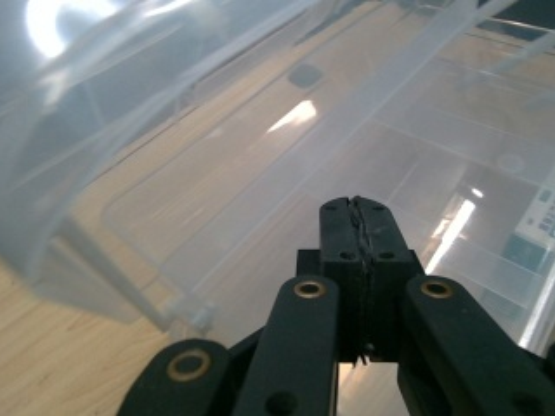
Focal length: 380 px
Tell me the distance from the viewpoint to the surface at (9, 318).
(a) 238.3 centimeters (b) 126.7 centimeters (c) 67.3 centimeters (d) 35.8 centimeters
(d) 35.8 centimeters
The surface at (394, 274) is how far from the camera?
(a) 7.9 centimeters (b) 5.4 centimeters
(a) 7.9 centimeters
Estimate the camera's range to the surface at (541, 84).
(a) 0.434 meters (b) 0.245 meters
(a) 0.434 meters
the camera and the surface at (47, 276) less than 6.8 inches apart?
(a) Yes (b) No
(b) No
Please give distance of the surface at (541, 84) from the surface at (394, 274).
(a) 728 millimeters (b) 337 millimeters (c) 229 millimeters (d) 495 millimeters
(d) 495 millimeters
